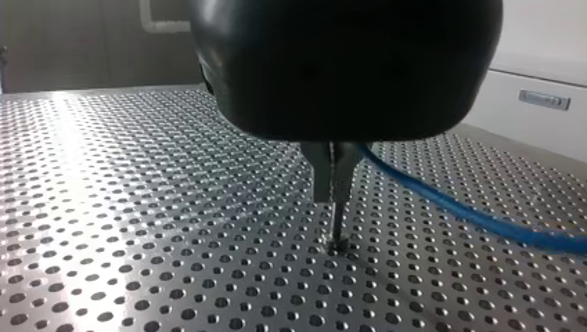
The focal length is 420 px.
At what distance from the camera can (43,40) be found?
169.2 cm

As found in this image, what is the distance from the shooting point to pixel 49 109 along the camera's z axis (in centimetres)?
59.8

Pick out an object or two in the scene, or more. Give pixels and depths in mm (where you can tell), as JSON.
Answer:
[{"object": "tabletop", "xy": [140, 208], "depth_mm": 349}, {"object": "blue cable", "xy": [476, 216]}]

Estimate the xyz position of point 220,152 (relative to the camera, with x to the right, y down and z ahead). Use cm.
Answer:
(-8.9, -3.0, 48.0)

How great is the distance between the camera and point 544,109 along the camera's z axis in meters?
0.98

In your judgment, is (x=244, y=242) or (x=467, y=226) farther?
(x=467, y=226)

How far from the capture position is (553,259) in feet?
1.03

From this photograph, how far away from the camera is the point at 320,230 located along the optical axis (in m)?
0.33

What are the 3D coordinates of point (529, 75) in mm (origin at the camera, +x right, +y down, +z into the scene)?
(557, -251, 1018)

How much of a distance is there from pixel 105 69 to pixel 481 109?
1.55 metres

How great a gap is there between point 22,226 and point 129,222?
7.4cm

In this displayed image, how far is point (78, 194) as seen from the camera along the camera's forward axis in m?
0.36

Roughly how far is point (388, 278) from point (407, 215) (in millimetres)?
100

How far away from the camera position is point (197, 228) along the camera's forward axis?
1.064ft

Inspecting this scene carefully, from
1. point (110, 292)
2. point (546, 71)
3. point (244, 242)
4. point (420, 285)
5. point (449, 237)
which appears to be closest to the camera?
point (110, 292)

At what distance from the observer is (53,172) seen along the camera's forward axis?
40.5 centimetres

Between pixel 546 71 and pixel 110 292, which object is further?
pixel 546 71

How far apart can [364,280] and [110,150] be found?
332 millimetres
